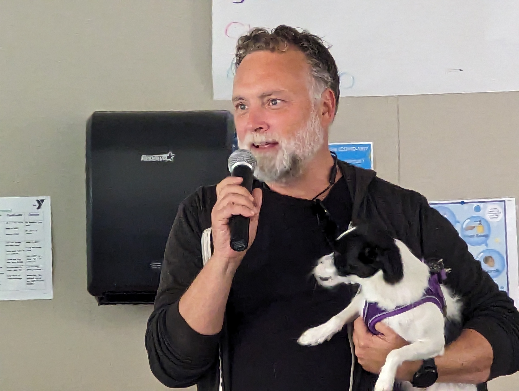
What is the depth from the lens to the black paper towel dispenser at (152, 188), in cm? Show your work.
Opposite edges: (151, 112), (151, 304)
Actual size across the view ≈ 37.6 cm
Size in pixels = 304 − 112 = 192 px
Focal length ≈ 1990 px
Distance from the camera = focal length × actual size ÷ size in pixels = 1990 × 37.6 ÷ 192 = 389.7 cm
